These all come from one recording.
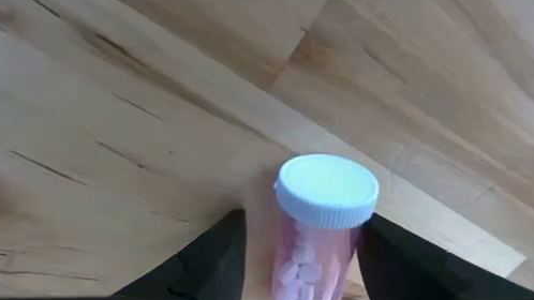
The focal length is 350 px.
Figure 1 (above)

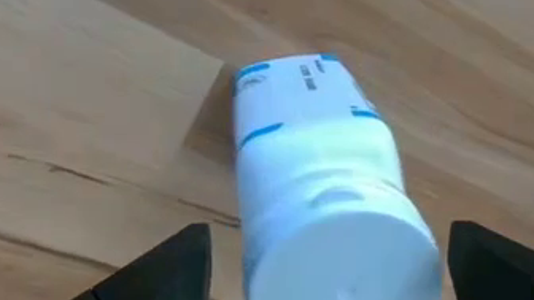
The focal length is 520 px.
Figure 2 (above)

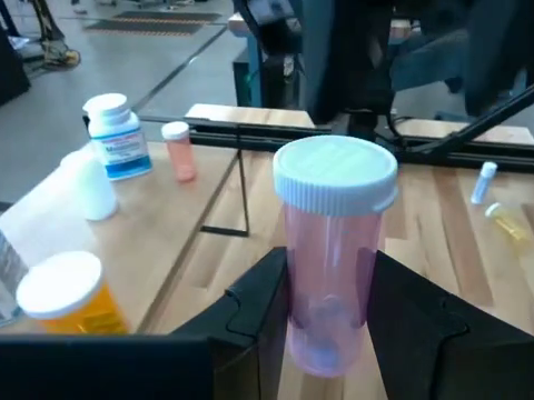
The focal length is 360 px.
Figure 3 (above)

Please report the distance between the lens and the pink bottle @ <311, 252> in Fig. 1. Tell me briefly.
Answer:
It's about 8.8cm away.
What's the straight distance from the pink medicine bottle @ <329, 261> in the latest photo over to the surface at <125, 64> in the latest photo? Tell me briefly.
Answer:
I get 402.0cm.
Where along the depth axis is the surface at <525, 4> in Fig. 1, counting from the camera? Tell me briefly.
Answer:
That's 9.0cm.
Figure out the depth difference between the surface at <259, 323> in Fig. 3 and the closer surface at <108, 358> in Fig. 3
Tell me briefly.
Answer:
Roughly 2.7cm farther from the camera.
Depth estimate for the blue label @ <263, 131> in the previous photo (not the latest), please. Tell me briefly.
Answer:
Roughly 12.0cm from the viewpoint.
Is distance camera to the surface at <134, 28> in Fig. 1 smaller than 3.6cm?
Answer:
no
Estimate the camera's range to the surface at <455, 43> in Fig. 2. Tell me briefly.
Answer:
Looks like 16.6cm.
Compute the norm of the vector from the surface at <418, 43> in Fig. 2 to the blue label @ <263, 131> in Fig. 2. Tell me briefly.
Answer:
Roughly 7.4cm.
